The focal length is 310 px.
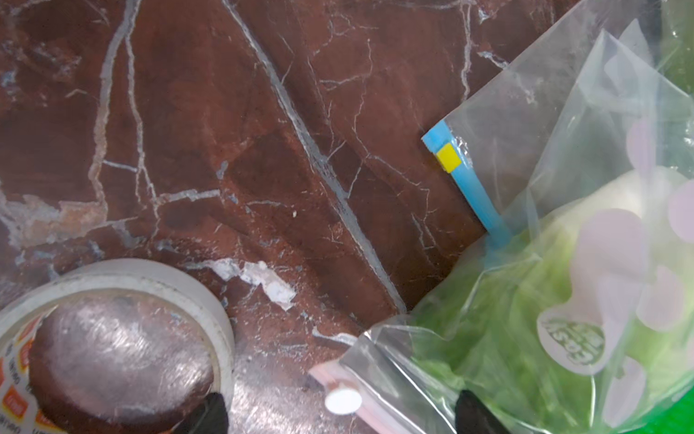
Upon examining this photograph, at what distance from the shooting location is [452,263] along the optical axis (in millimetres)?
195

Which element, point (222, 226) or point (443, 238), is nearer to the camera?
point (222, 226)

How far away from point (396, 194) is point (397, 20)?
0.285 feet

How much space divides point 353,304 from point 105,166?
13.3cm

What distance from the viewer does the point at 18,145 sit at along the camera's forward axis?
12.1 cm

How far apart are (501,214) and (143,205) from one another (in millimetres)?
202

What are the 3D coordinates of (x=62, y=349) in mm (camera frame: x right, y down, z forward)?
(-123, 54, 129)

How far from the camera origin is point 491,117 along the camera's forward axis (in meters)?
0.189

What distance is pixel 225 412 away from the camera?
93 millimetres

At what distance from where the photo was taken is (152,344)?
0.141 metres

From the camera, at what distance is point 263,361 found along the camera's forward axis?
0.524ft

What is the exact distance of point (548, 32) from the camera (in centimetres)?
20.3

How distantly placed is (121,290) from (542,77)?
254mm

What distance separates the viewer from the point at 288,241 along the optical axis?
16.0cm

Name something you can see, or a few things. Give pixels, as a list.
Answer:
- dotted bag (523, 340)

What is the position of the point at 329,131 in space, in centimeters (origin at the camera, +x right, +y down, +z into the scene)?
(-0.9, -4.1, 16.3)

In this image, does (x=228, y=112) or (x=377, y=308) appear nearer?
(x=228, y=112)

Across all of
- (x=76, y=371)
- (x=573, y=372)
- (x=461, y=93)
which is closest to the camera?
(x=573, y=372)
